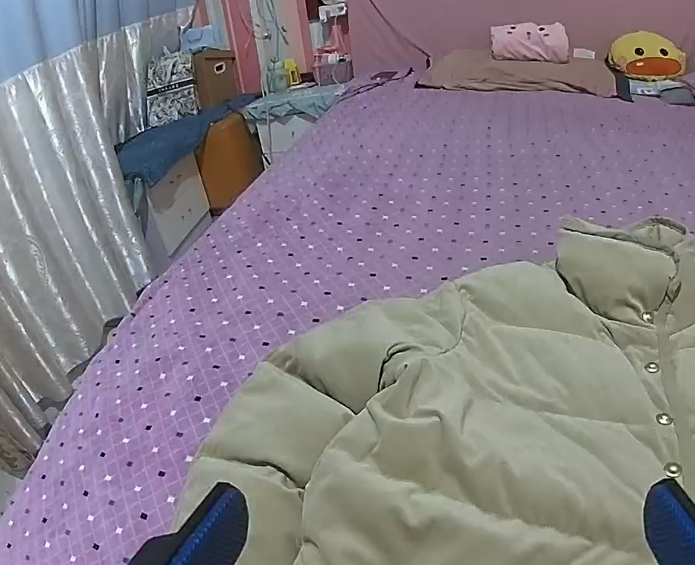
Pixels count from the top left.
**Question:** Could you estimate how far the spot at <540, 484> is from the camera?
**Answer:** 12.0 inches

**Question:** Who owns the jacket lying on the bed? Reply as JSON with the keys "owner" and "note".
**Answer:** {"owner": null, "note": "I can't tell from the image who owns the jacket."}

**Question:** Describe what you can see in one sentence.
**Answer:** A padded jacket lies on a bed with a purple patterned cover, with pillows and a yellow duck-faced plush at the far end, and bedside furniture and shiny curtains to the left.

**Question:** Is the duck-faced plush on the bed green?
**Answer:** No, it's yellow.

